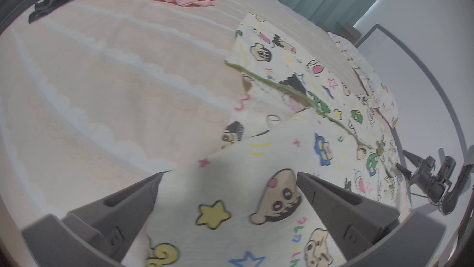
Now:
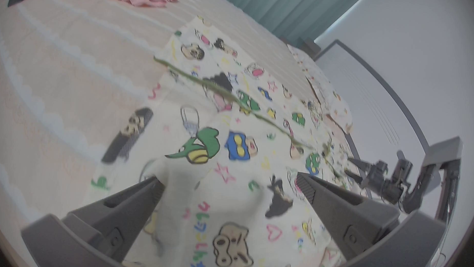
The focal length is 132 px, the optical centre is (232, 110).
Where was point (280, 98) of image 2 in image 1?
[340, 96]
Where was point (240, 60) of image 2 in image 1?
[300, 57]
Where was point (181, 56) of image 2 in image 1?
[252, 59]
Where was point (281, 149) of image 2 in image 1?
[349, 151]
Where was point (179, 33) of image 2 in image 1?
[240, 33]
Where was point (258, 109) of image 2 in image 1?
[328, 111]
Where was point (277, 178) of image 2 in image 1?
[348, 181]
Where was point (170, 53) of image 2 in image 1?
[241, 56]
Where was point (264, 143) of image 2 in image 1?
[336, 146]
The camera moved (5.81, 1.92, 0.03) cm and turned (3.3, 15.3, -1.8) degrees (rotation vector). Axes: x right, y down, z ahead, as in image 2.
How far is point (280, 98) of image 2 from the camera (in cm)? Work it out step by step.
Same point in image 1: (340, 96)
Lens distortion: too large to triangulate
Estimated depth ≈ 30.8 cm
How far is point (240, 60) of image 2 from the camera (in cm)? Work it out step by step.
Same point in image 1: (300, 57)
Lens distortion: too large to triangulate
Estimated depth ≈ 29.5 cm
